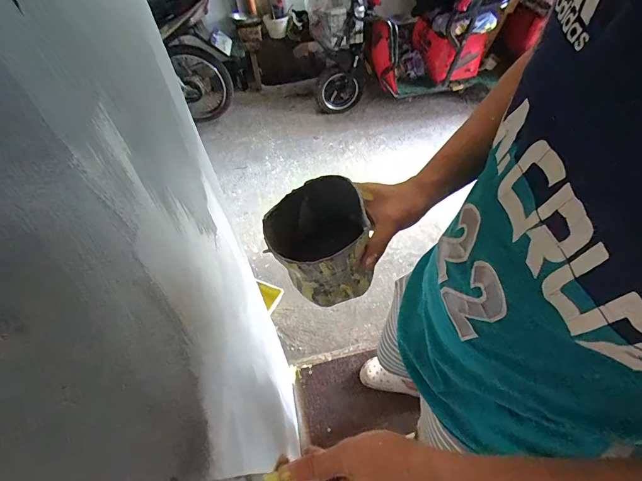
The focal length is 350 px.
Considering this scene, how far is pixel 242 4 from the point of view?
2377 mm

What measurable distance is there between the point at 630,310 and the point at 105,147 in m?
0.339

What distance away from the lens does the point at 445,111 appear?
7.998 feet

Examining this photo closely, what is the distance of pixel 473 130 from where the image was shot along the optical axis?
406 mm

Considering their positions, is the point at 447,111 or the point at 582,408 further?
the point at 447,111

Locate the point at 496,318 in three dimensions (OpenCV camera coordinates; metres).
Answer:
(0.151, 0.068, 0.304)

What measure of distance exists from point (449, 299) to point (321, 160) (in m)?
2.086

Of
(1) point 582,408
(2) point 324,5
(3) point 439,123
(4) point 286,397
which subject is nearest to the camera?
(1) point 582,408

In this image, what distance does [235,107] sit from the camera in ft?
8.921

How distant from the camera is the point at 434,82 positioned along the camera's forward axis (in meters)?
2.347

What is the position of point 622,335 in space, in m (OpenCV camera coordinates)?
(0.180, 0.057, 0.210)

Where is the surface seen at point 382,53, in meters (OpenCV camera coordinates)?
(0.379, -1.151, 2.169)

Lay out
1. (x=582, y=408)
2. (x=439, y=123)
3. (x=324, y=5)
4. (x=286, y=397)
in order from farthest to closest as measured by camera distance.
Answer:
(x=439, y=123) → (x=324, y=5) → (x=286, y=397) → (x=582, y=408)

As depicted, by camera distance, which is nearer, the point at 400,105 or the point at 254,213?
the point at 254,213

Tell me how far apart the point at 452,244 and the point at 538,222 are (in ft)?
0.351

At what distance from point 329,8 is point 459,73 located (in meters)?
0.956

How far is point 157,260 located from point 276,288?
1442 millimetres

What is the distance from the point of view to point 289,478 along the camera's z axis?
271mm

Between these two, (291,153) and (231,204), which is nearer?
(231,204)

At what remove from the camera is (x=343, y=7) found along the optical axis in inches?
78.15

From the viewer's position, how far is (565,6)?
8.82 inches

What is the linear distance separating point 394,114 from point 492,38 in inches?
30.17

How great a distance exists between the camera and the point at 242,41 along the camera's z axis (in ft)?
8.348
